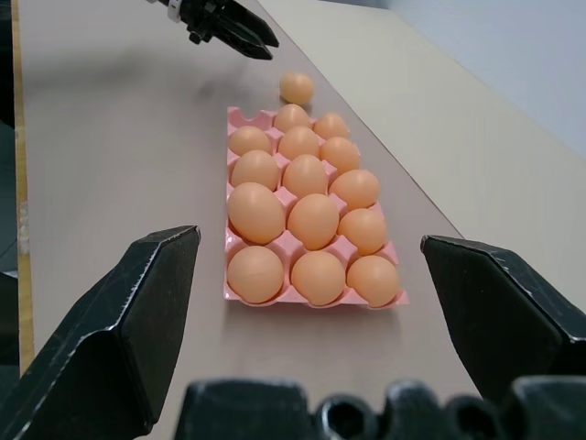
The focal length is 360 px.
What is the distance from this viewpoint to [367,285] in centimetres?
26.0

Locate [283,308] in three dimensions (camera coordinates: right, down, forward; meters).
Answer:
(-0.005, 0.067, 0.269)

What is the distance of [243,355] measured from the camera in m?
0.24

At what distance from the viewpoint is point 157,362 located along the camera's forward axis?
6.9cm

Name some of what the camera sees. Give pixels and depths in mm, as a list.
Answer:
- carton [231,294]: 234 mm

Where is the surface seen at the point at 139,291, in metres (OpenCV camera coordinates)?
(-0.026, 0.013, 0.063)

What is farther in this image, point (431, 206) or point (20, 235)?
point (431, 206)

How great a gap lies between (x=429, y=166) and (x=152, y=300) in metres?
0.44

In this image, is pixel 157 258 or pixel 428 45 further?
pixel 428 45

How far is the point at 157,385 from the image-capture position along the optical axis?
0.226ft

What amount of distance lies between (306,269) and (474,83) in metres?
0.64

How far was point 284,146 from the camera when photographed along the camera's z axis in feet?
1.14

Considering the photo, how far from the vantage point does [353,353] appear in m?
0.26

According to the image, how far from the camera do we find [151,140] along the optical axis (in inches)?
14.20

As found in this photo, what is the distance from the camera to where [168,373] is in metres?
0.07

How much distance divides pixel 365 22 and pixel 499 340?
87.6 cm

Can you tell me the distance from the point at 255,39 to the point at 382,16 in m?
0.60

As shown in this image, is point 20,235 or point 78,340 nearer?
point 78,340
